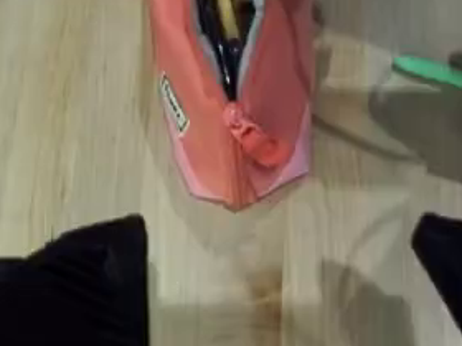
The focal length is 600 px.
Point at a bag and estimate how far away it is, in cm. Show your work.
Position in the image: (236, 81)
Edges: (155, 49), (310, 42)
Size in pixels = √((310 − 155)² + (49 − 42)²) = 155 px
Physical size ≈ 8.7 cm
Depth = focal length × physical size / size in pixels = 600 × 8.7 / 155 = 33.7 cm
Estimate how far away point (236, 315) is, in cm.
36.1
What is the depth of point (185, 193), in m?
0.384
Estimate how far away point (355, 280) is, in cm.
35.8
